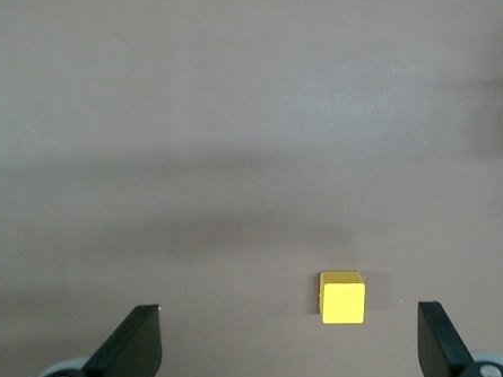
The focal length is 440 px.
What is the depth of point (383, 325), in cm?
57.8
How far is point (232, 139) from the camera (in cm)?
54.8
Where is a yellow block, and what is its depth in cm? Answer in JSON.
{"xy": [341, 286], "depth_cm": 52.1}
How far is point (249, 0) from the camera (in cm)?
54.1
